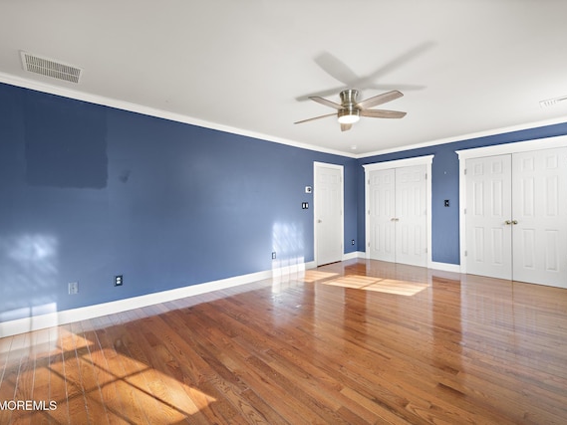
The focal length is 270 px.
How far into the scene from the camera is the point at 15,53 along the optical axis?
7.52ft

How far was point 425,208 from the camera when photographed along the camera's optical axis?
578 centimetres

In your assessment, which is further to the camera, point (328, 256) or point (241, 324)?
point (328, 256)

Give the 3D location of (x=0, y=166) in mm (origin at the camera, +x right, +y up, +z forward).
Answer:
(-2838, 458, 2651)

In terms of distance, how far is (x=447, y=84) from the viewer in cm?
297

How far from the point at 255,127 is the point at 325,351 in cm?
344

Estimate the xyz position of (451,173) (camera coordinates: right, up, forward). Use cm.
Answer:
(326, 75, 539)

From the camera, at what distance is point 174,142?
150 inches

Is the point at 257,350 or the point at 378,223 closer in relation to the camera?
the point at 257,350

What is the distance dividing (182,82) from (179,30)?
2.86ft

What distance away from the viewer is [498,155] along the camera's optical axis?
15.9ft

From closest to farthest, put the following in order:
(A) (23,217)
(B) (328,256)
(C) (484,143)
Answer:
1. (A) (23,217)
2. (C) (484,143)
3. (B) (328,256)

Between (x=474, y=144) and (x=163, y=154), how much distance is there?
211 inches

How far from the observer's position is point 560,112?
159 inches

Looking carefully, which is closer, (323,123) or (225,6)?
(225,6)

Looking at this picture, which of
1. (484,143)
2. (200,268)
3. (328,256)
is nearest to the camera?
(200,268)

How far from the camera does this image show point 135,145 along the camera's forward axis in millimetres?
3467

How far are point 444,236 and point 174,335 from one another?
519cm

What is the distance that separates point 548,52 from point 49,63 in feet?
14.6

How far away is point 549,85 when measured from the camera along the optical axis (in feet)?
10.1

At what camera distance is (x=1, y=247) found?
2628 mm

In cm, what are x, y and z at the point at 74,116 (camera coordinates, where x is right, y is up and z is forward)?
(-239, 109, 305)

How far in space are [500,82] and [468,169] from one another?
8.39ft
